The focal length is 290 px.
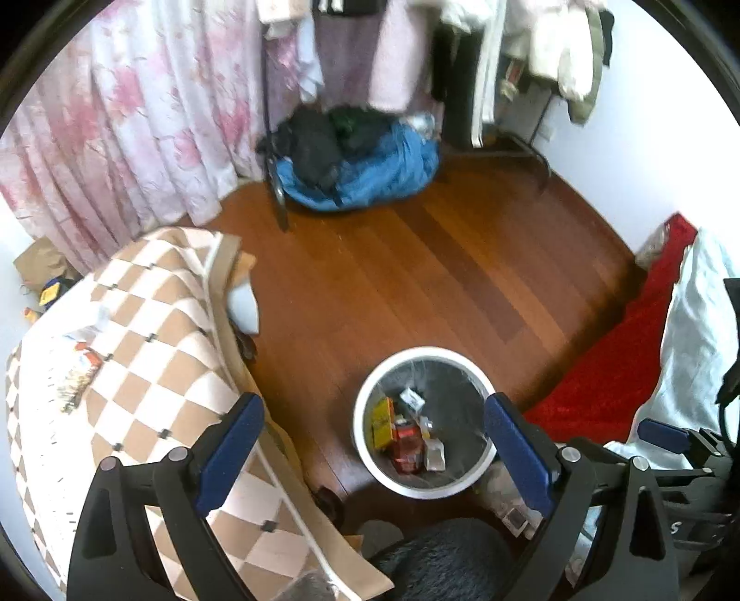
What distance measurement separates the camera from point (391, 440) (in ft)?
1.67

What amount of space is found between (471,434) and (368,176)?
2.645ft

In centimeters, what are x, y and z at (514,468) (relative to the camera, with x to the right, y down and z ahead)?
(4.8, 5.3, 7.9)

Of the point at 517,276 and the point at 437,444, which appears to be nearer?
the point at 437,444

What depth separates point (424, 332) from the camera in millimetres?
800

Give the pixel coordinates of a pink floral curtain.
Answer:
(130, 130)

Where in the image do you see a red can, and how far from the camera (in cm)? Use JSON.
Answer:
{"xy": [410, 444], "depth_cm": 52.3}

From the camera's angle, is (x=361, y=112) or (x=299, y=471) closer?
(x=299, y=471)

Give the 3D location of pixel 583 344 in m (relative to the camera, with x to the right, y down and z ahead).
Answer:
(0.769, 0.112, 0.831)

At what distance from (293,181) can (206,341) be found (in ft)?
2.33

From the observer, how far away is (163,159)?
26.35 inches

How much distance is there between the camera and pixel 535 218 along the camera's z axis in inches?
44.45

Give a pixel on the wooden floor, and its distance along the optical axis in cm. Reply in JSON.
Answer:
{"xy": [416, 278], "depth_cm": 88.6}

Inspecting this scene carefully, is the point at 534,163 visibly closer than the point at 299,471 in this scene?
No

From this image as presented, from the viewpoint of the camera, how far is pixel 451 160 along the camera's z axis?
126.7 centimetres

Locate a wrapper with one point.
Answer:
(79, 379)

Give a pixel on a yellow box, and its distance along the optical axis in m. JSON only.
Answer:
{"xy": [383, 423], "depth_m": 0.541}

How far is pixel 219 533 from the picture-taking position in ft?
0.61

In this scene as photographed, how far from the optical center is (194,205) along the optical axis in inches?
33.57

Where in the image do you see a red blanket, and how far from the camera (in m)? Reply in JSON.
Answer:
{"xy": [615, 370], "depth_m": 0.435}

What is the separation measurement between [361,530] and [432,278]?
746mm

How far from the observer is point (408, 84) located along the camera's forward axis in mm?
666

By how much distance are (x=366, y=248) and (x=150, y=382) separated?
781 millimetres
